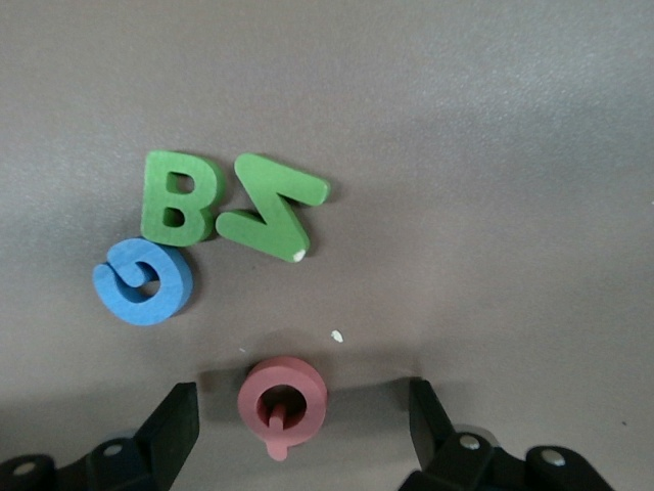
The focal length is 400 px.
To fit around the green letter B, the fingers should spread 2.3 cm.
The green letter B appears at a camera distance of 13.5 cm.
